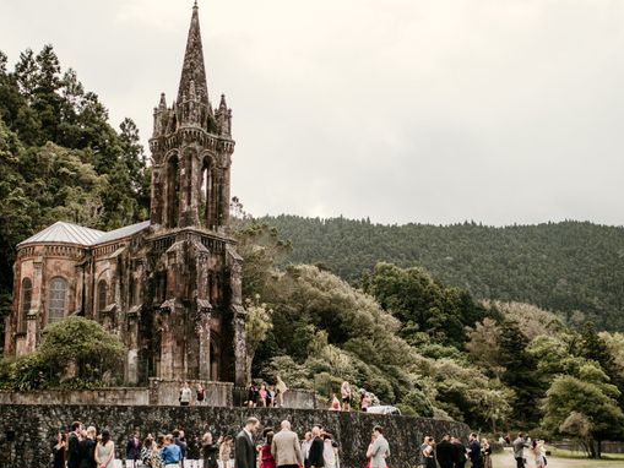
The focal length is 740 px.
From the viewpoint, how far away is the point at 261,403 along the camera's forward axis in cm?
3350

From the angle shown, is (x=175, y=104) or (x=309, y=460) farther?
(x=175, y=104)

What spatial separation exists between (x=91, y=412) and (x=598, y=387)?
190ft

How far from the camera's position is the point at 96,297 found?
1858 inches

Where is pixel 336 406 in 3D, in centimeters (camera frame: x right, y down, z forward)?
(110, 777, 3324)

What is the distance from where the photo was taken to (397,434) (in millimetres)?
33854

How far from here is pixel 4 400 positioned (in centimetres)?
2848

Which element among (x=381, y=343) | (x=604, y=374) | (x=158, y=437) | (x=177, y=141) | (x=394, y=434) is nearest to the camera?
(x=158, y=437)

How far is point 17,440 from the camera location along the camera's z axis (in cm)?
2260

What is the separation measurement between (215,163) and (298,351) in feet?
51.1

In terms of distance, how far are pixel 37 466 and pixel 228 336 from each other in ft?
69.3

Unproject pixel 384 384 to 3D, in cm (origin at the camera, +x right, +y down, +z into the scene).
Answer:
(516, 1073, 5275)

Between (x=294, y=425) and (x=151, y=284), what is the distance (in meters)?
18.1

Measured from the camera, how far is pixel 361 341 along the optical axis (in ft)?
190

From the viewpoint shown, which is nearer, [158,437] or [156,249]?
[158,437]

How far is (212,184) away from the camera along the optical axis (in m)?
47.6

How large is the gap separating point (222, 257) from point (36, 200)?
2722cm

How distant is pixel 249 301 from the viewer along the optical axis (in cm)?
5495

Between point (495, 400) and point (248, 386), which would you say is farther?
point (495, 400)

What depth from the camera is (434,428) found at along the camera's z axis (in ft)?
125

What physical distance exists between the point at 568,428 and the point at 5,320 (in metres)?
46.3

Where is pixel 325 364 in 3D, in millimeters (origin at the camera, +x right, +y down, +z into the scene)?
(901, 8763, 49445)

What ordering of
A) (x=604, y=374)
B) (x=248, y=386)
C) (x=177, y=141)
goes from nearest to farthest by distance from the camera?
(x=248, y=386) < (x=177, y=141) < (x=604, y=374)
